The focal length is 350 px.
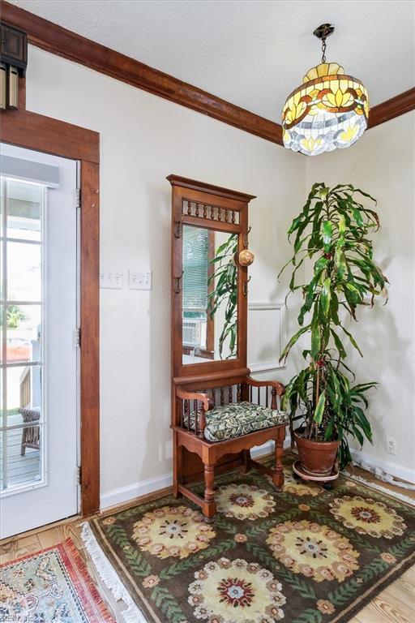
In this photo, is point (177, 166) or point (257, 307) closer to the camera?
point (177, 166)

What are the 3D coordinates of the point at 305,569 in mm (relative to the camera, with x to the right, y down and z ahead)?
(471, 1240, 1668)

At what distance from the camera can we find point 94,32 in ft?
6.39

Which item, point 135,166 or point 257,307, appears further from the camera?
point 257,307

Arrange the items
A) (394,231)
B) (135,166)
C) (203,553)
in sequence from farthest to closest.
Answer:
(394,231)
(135,166)
(203,553)

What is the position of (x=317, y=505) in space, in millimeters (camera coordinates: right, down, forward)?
(703, 1242, 2215)

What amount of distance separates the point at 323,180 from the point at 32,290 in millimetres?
2650

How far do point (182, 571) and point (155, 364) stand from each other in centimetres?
116

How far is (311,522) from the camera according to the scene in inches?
80.1

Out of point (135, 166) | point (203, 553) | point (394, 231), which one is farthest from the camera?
point (394, 231)

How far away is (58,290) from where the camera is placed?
6.59 ft

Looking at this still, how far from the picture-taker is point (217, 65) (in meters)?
2.21

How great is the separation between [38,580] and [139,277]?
5.41ft

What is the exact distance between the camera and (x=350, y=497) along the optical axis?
2.32 meters

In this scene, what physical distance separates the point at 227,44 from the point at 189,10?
1.03 ft

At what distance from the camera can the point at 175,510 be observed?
84.6 inches

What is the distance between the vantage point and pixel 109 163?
217 cm

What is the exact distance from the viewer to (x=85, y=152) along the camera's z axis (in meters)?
2.06

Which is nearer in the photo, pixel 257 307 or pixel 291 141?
pixel 291 141

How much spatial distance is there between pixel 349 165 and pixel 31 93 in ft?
8.03

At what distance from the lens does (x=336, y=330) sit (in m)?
3.05

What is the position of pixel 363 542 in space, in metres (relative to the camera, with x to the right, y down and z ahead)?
(0.84, 1.25, 1.87)

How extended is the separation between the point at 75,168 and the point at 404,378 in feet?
8.87
